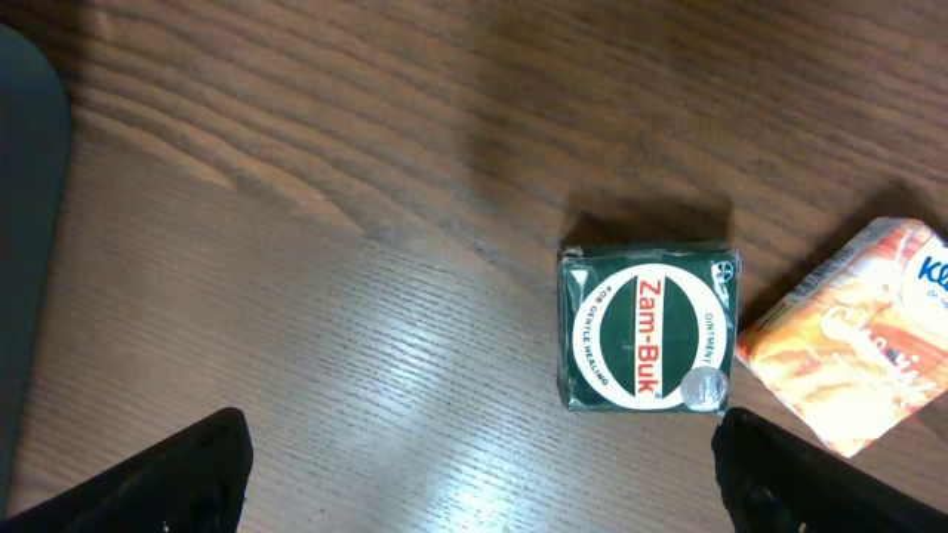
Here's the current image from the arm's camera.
**Question:** To move the orange box at x=845, y=348 farther from the middle of the picture, which way would it have to go, right or left?
A: right
B: left
**Answer:** A

**Question:** Sliding the camera sideways to centre the green Zam-Buk tin at x=646, y=296, which way should it move, left or right?
A: left
B: right
**Answer:** B

